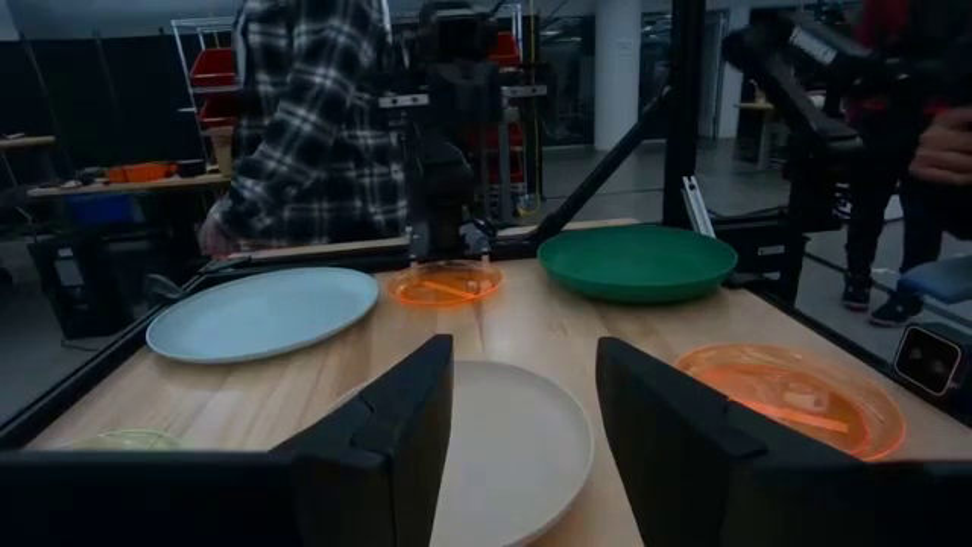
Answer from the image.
**Question:** How far apart are the fingertips and the beige plate seen at x=509, y=447? Round it.
**Answer:** 11 in from the fingertips.

